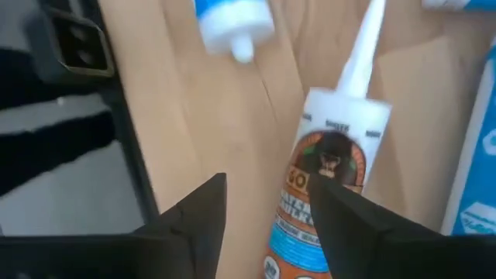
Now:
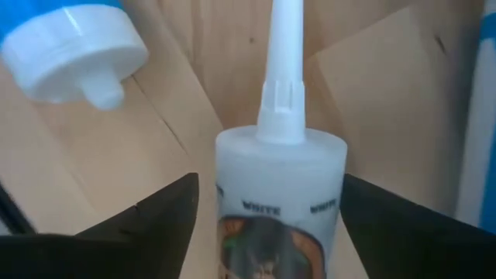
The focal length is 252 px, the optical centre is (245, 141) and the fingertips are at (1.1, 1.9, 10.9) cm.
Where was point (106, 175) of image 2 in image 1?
[208, 116]
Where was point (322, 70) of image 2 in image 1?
[381, 69]
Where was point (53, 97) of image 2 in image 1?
[215, 48]
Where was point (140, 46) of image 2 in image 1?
[271, 27]
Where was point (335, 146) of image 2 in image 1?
[384, 103]
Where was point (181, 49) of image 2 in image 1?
[289, 41]
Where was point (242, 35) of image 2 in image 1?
[331, 36]
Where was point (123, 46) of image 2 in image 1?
[266, 24]
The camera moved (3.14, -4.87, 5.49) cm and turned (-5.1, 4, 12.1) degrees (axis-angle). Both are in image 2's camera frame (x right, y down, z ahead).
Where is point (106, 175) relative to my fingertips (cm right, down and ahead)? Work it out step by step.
Match in image 1: (208, 116)
Lens distortion: small
With the camera's turn undone = (208, 116) rotated by (5.1, -4, -12.1) degrees = (182, 103)
Parallax in x = 182 − 106 = 76 px
Pixels from centre = 182 − 245 = -63 px
Depth = (focal length × move right − pixels from centre × move ahead) / parallax = (252 × 3.14 − (-63) × 5.49) / 76 = (791.28 − (-345.87)) / 76 = 1137.15 / 76 = 15.0 cm
Right of the camera = (x − centre x) × depth / focal length = (106 − 245) × 15.0 / 252 = -8.3 cm
Down from the camera = (y − centre y) × depth / focal length = (175 − 141) × 15.0 / 252 = 2.0 cm
Offset = (right, down, depth) − fingertips = (-8.3, 2.0, 15.0) − (1.1, 1.9, 10.9) = (-9.4, 0.1, 4.1) cm
Between the fingers? no
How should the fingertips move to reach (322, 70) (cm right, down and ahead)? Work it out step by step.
Match in image 1: (381, 69)
Lens distortion: small
With the camera's turn undone = (381, 69) rotated by (5.1, -4, -12.1) degrees = (343, 21)
Parallax in y = 21 − 70 = -49 px
Pixels from centre = 21 − 141 = -120 px
Depth = (focal length × move down − pixels from centre × move ahead) / parallax = (252 × (-4.87) − (-120) × 5.49) / (-49) = (-1227.24 − (-658.8)) / (-49) = -568.44 / (-49) = 11.6 cm
Right of the camera = (x − centre x) × depth / focal length = (322 − 245) × 11.6 / 252 = 3.5 cm
Down from the camera = (y − centre y) × depth / focal length = (70 − 141) × 11.6 / 252 = -3.3 cm
Offset = (right, down, depth) − fingertips = (3.5, -3.3, 11.6) − (1.1, 1.9, 10.9) = (2.4, -5.2, 0.7) cm
Between the fingers? no
